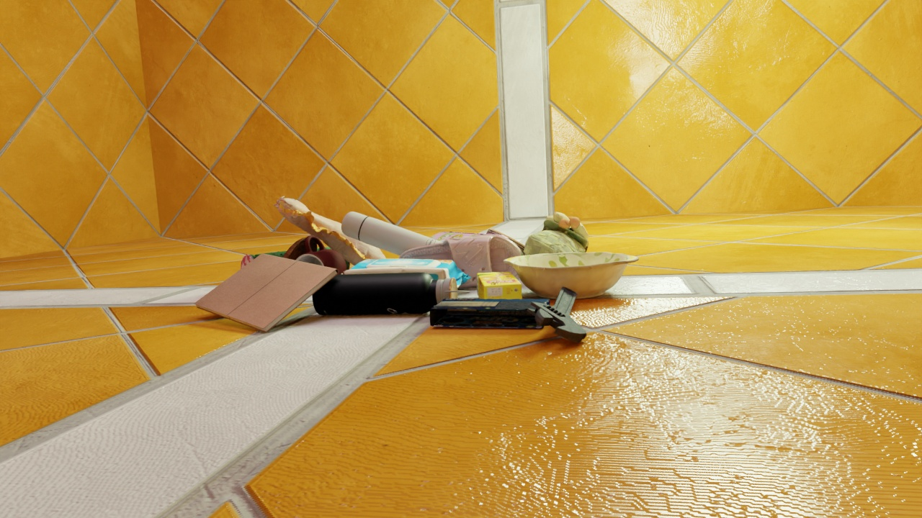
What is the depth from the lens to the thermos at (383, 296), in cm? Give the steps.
Edges: (311, 295), (450, 292)
Physical size across the view ≈ 20.6 cm
Size in pixels = sqrt((450 - 311)^2 + (295 - 292)^2) = 139 px
Focal length ≈ 660 px
Distance from the camera = focal length * physical size / size in pixels = 660 * 20.6 / 139 = 97.8 cm
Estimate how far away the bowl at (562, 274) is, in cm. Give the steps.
Edges: (505, 259), (638, 259)
Physical size across the view ≈ 21.5 cm
Size in pixels = 638 - 505 = 133 px
Distance from the camera = focal length * physical size / size in pixels = 660 * 21.5 / 133 = 106.7 cm
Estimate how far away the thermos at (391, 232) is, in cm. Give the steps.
Edges: (346, 213), (431, 244)
Physical size across the view ≈ 17.3 cm
Size in pixels = sqrt((431 - 346)^2 + (244 - 213)^2) = 90 px
Distance from the camera = focal length * physical size / size in pixels = 660 * 17.3 / 90 = 126.9 cm
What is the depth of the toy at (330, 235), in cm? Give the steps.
Edges: (279, 198), (369, 259)
Physical size across the view ≈ 21.8 cm
Size in pixels = sqrt((369 - 279)^2 + (259 - 198)^2) = 109 px
Distance from the camera = focal length * physical size / size in pixels = 660 * 21.8 / 109 = 132.0 cm
